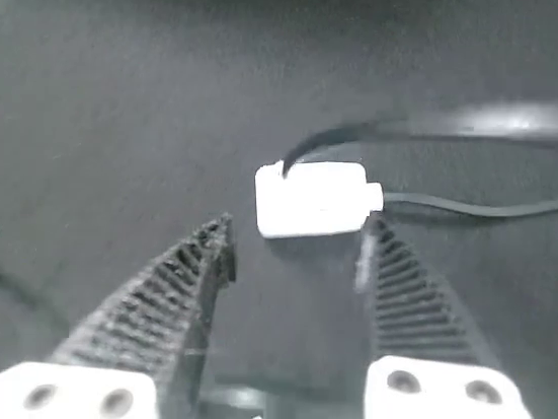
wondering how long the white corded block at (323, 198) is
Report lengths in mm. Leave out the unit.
57
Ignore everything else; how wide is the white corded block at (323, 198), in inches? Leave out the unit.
1.3
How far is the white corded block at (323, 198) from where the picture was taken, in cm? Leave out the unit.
20.3
